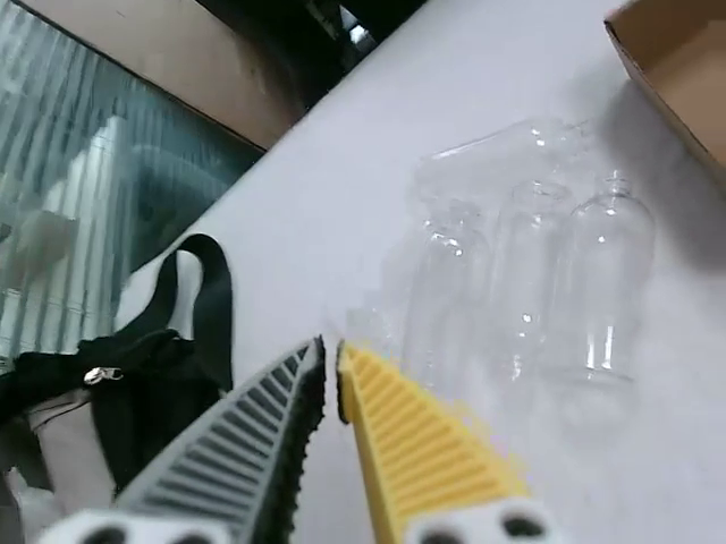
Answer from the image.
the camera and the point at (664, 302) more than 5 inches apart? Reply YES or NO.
YES
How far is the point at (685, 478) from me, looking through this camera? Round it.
The camera is 9 inches from the point at (685, 478).
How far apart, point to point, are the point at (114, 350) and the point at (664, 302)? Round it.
Close to 16 inches.
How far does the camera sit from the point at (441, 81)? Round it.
I'd estimate 17 inches.
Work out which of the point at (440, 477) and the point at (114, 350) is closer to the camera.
I'd say the point at (440, 477).
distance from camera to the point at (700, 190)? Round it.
Its depth is about 11 inches.
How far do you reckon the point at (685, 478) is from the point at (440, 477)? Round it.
Approximately 8 inches.
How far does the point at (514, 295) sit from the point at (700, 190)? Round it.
I'd say 4 inches.
